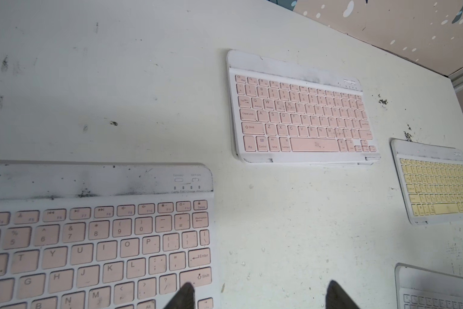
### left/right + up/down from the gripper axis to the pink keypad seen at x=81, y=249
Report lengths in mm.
left: 143; down: 34

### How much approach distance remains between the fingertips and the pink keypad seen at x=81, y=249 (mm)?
58

